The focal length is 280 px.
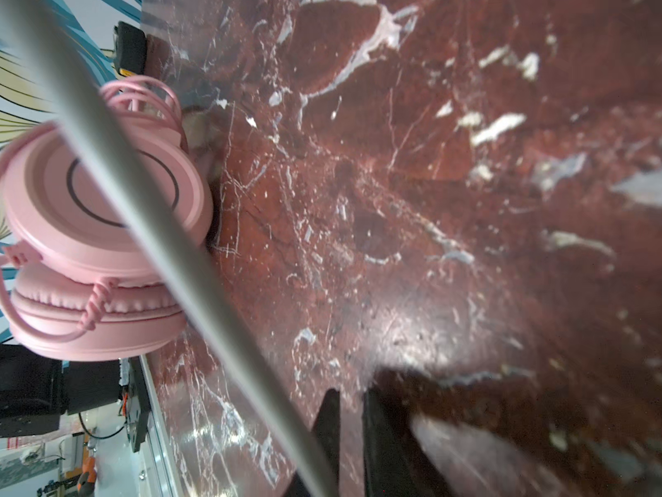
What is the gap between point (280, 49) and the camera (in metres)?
0.148

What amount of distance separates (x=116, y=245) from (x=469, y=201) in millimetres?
176

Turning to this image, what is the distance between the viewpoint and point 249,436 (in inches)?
6.62

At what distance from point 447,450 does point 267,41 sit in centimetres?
19.4

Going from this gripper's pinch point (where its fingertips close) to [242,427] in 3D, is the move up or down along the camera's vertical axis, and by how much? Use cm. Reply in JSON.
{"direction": "down", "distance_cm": 5.2}

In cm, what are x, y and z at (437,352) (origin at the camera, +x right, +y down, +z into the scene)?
(3.2, 2.8, 8.1)

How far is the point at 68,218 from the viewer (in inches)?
6.00

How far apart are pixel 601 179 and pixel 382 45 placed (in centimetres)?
7.9

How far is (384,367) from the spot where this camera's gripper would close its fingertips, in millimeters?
17

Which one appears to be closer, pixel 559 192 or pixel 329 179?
pixel 559 192

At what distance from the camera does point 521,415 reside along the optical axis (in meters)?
0.065

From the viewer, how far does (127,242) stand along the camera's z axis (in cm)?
16.3

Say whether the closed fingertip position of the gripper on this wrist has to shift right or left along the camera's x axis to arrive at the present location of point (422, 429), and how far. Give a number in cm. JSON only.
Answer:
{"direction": "right", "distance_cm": 2.3}

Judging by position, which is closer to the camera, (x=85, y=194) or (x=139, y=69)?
(x=85, y=194)

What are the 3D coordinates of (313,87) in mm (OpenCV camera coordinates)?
(-8, -69, 127)

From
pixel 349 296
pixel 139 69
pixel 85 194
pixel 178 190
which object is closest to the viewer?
pixel 349 296

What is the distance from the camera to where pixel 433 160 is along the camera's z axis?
0.270 feet

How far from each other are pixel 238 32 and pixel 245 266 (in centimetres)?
14.6

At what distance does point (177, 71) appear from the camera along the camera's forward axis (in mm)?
297

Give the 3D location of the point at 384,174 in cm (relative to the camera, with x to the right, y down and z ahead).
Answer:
(1.9, -2.4, 9.6)

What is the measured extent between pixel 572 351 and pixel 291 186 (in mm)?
119

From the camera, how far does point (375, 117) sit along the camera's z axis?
0.099 metres

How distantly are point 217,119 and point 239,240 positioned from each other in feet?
0.310

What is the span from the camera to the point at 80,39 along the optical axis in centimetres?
49.1

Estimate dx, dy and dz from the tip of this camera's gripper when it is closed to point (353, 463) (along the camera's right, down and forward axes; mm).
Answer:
(3, 27, 11)

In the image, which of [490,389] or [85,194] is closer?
[490,389]

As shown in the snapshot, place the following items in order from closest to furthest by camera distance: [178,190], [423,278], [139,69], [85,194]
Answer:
[423,278], [85,194], [178,190], [139,69]
